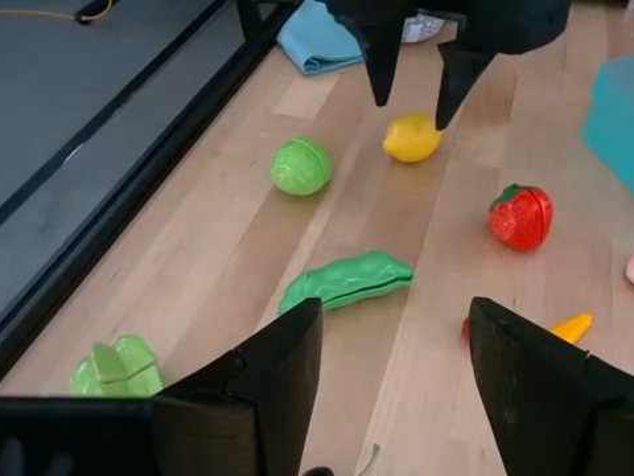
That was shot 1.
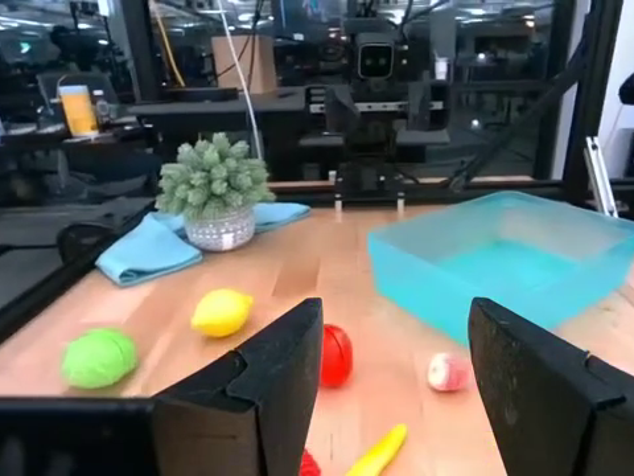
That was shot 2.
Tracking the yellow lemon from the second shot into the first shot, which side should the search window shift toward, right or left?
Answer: right
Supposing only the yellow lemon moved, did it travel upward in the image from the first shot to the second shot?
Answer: no
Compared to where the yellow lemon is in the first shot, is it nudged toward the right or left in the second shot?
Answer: left
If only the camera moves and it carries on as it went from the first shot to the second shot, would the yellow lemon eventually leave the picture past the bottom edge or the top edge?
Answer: the bottom edge
